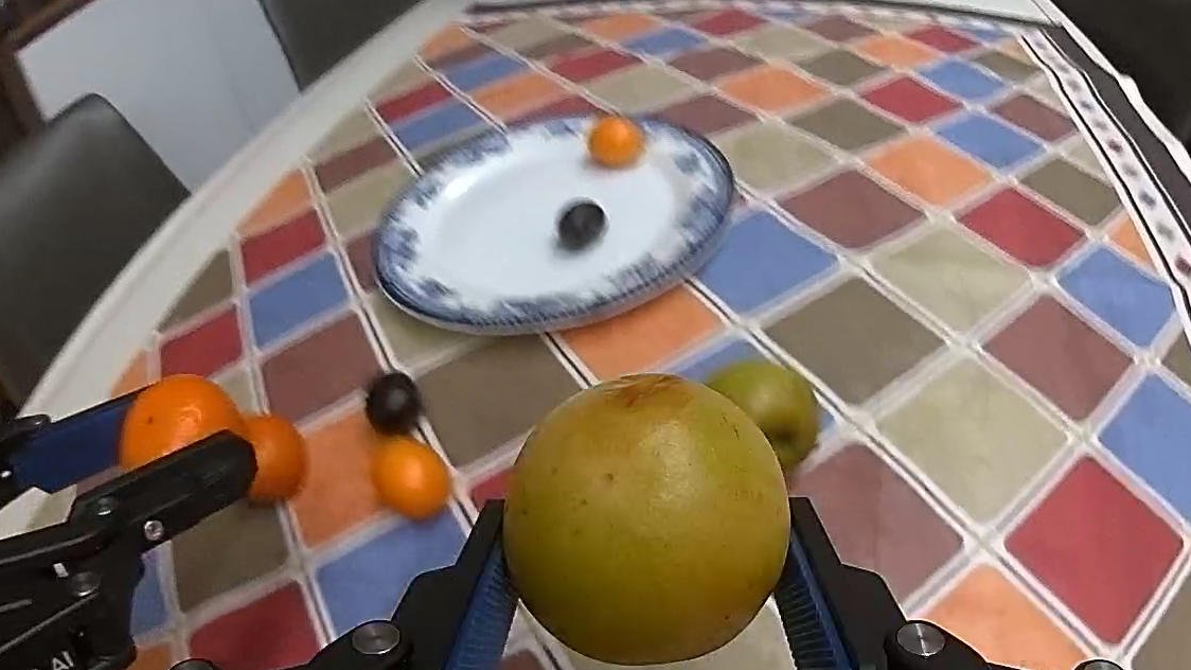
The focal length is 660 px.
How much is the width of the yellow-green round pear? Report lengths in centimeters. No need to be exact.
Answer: 4cm
